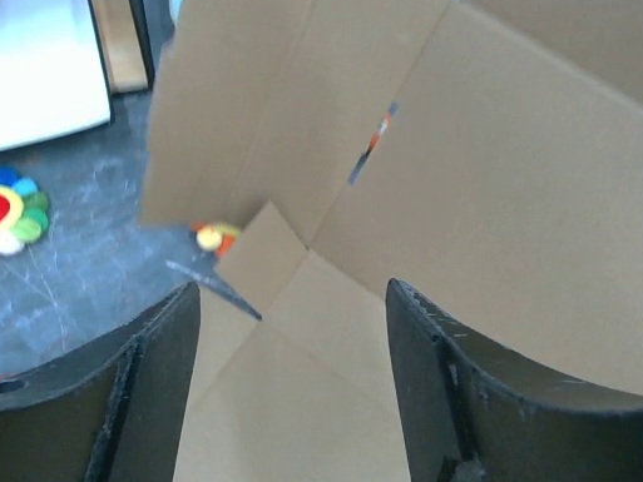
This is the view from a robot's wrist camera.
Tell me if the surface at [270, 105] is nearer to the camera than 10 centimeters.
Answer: No.
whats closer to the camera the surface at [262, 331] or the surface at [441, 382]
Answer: The surface at [441, 382].
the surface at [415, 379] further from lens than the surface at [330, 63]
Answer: No.
